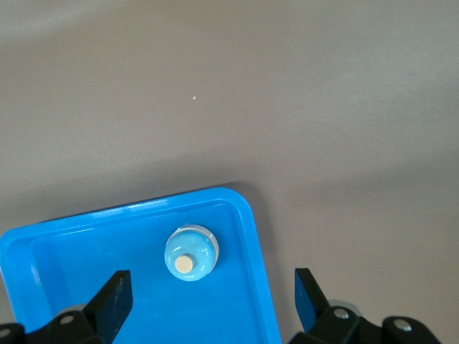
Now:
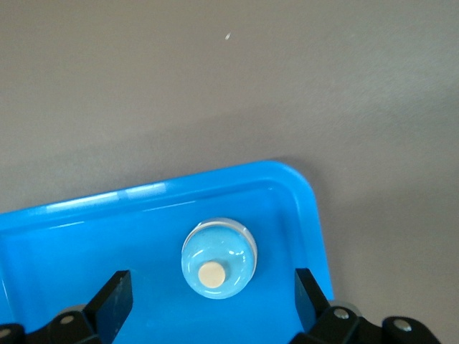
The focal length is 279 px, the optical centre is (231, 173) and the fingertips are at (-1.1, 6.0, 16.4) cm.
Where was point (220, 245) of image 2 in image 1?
[191, 244]
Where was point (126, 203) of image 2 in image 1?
[128, 215]
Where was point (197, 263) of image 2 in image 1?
[175, 256]
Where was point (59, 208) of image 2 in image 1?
[79, 220]
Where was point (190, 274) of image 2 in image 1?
[170, 263]
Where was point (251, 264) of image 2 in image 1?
[212, 257]
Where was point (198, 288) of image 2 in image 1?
[175, 273]
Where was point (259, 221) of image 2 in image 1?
[220, 227]
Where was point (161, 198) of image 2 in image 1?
[152, 211]
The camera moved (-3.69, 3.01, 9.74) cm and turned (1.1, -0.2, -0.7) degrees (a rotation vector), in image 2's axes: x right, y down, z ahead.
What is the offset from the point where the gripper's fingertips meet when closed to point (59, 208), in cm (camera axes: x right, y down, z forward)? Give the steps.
In image 1: (79, 220)
Lens distortion: small
Corrected for the turn = (79, 220) rotated by (-1.1, 0.2, 0.7) degrees = (79, 224)
Parallax in x = 79 - 59 = 20 px
Pixels from centre = 79 - 231 = -152 px
Depth = (focal length × move right - pixels from centre × move ahead) / parallax = (279 × (-3.69) - (-152) × 9.74) / 20 = (-1029.51 - (-1480.48)) / 20 = 450.97 / 20 = 22.5 cm
Right of the camera ≈ -14.0 cm
Down from the camera ≈ 2.9 cm
Offset = (right, down, depth) - fingertips = (-14.0, 2.9, 22.5) - (-1.1, 6.0, 16.4) = (-12.9, -3.1, 6.1) cm
Between the fingers? no
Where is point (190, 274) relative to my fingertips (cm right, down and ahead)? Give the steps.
In image 1: (170, 263)
Lens distortion: small
Corrected for the turn = (170, 263) rotated by (-1.1, 0.2, 0.7) degrees = (169, 268)
Parallax in x = 169 - 190 = -21 px
Pixels from centre = 169 - 231 = -62 px
Depth = (focal length × move right - pixels from centre × move ahead) / parallax = (279 × (-3.69) - (-62) × 9.74) / (-21) = (-1029.51 - (-603.88)) / (-21) = -425.63 / (-21) = 20.3 cm
Right of the camera = (x - centre x) × depth / focal length = (190 - 231) × 20.3 / 279 = -3.0 cm
Down from the camera = (y - centre y) × depth / focal length = (274 - 173) × 20.3 / 279 = 7.3 cm
Offset = (right, down, depth) - fingertips = (-3.0, 7.3, 20.3) - (-1.1, 6.0, 16.4) = (-1.9, 1.3, 3.9) cm
Between the fingers? no
